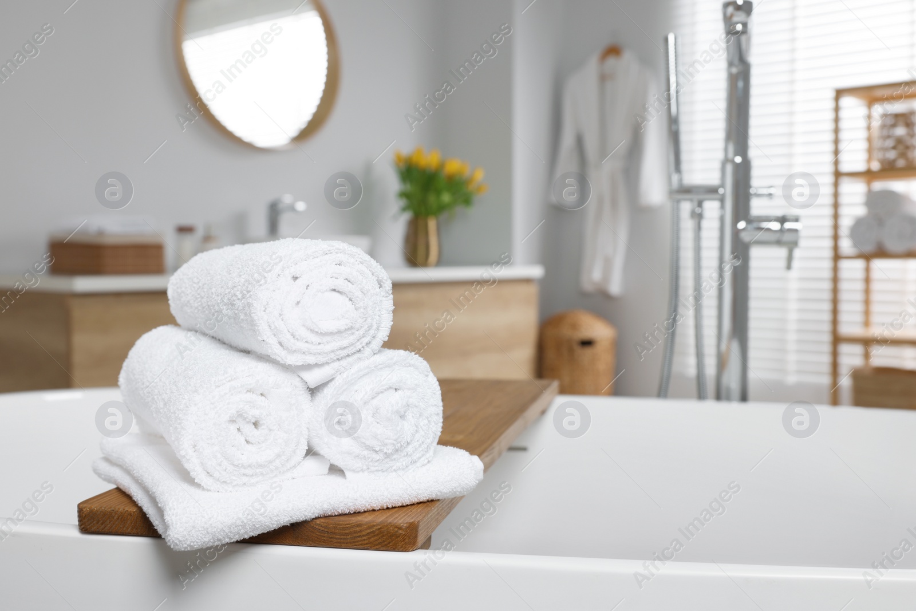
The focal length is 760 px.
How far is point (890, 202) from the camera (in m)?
2.529
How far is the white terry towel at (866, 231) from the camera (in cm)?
258.8
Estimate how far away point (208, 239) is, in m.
2.047
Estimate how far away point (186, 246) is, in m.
2.031
